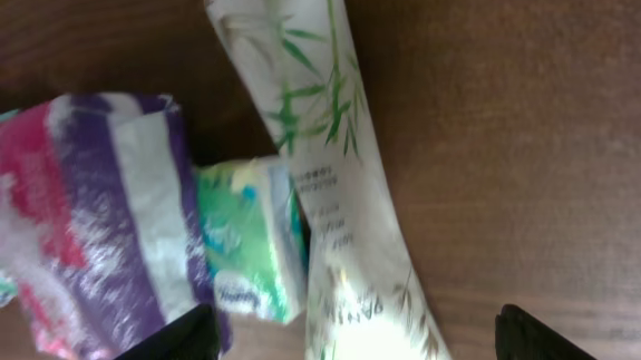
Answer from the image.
**Relative move from jaws to the packet at column 375, row 350 in metres?**
right: 0.008, down: 0.036, forward: 0.024

